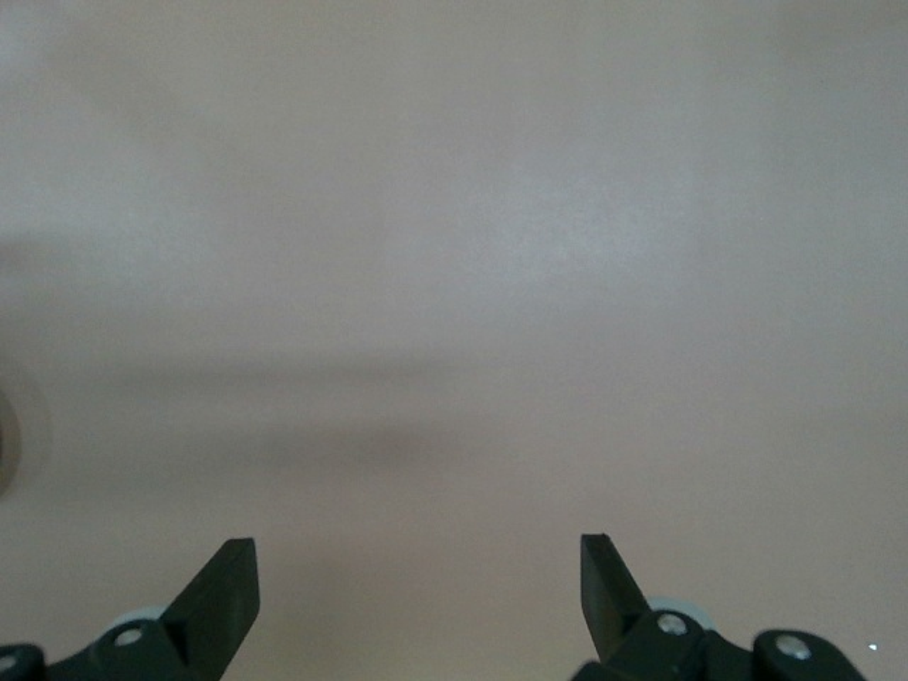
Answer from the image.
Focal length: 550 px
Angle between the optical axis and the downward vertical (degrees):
7
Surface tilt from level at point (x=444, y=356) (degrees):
0
